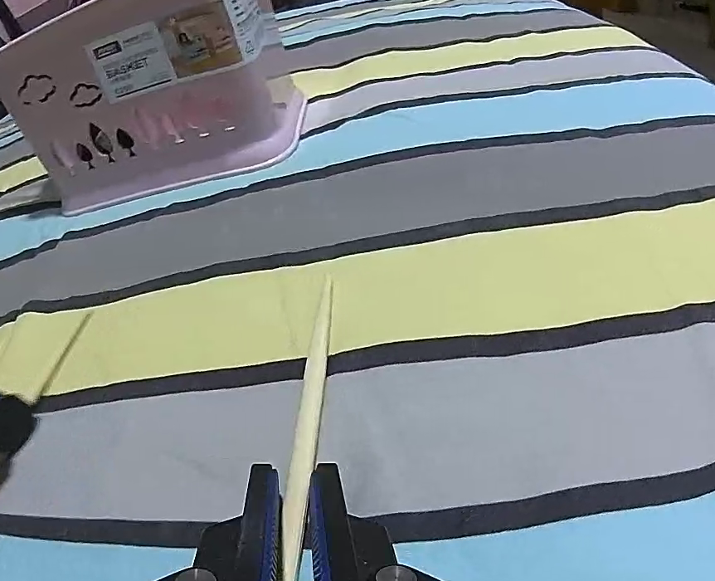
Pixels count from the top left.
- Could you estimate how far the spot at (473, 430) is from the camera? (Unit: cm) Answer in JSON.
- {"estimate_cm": 12.6}
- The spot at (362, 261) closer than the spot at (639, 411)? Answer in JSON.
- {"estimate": false}
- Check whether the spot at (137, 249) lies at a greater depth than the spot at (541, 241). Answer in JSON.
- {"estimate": true}
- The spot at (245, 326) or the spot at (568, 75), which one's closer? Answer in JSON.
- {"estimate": "spot at (245, 326)"}
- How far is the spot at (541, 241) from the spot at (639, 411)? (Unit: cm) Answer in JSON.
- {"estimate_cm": 6.9}
